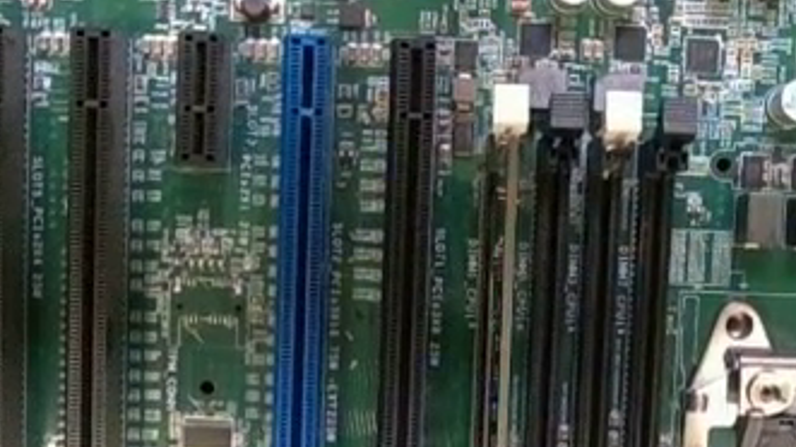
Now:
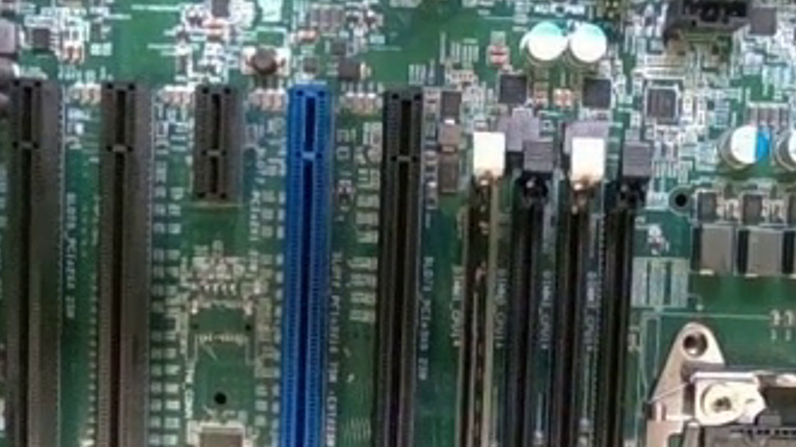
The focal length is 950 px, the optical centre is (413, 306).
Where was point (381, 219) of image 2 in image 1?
[388, 186]
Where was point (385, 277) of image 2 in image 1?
[393, 251]
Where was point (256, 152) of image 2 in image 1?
[246, 110]
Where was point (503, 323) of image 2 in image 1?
[525, 302]
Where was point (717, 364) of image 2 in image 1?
[764, 348]
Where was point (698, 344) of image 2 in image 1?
[742, 326]
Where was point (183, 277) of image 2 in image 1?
[165, 251]
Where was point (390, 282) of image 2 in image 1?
[399, 256]
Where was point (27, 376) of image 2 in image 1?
out of view
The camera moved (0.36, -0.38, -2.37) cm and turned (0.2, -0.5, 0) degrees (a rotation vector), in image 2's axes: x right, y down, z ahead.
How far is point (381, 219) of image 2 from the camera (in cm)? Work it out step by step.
Same point in image 1: (388, 186)
Lens distortion: small
Without the rotation = (388, 186) rotated by (-0.2, 0.5, 0) degrees = (396, 189)
Parallax in y = 189 - 219 = -30 px
Pixels from centre = 189 - 306 = -117 px
Depth = (focal length * move down - pixels from centre * move ahead) / parallax = (950 * (-0.38) - (-117) * (-2.37)) / (-30) = (-361 - 277.29) / (-30) = -638.29 / (-30) = 21.3 cm
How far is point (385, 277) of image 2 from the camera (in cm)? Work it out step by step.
Same point in image 1: (393, 251)
Lens distortion: small
Without the rotation = (393, 251) rotated by (-0.2, 0.5, 0) degrees = (401, 254)
Parallax in y = 254 - 277 = -23 px
Pixels from centre = 254 - 306 = -52 px
Depth = (focal length * move down - pixels from centre * move ahead) / parallax = (950 * (-0.38) - (-52) * (-2.37)) / (-23) = (-361 - 123.24) / (-23) = -484.24 / (-23) = 21.1 cm
